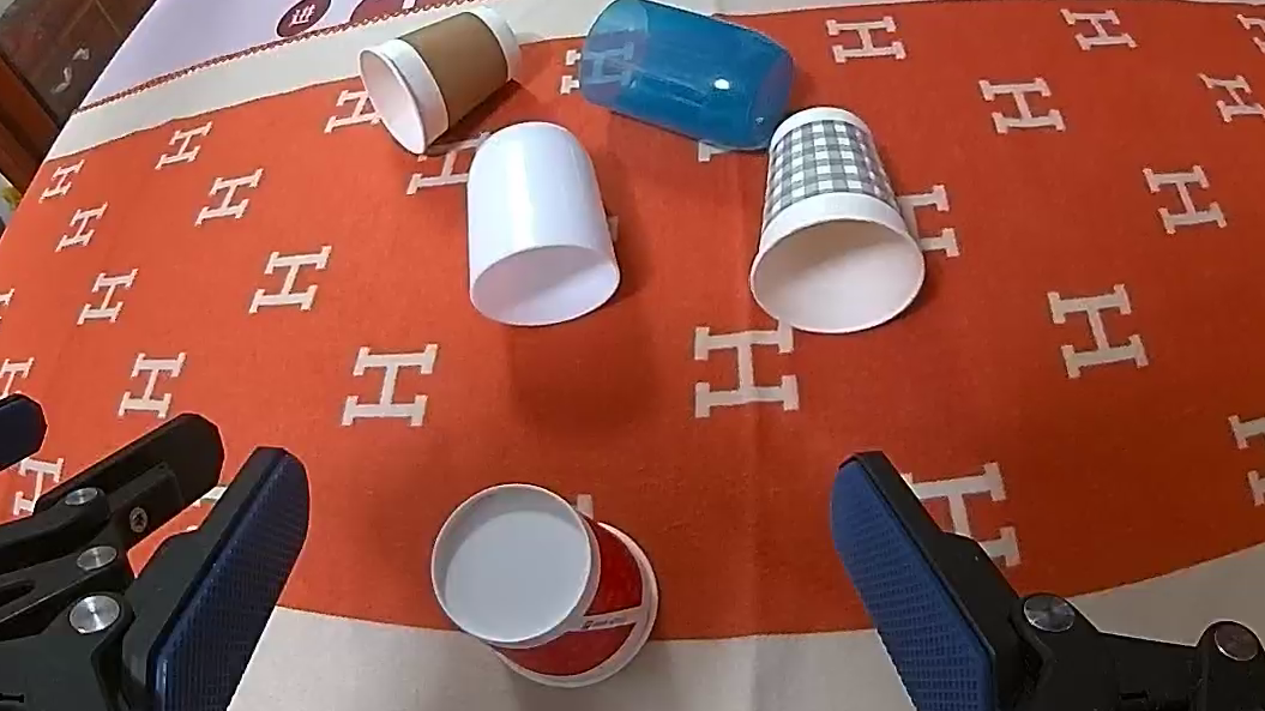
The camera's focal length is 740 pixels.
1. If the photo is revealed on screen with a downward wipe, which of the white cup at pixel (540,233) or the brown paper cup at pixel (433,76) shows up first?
the brown paper cup
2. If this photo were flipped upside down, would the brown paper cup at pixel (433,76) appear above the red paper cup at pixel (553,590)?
no
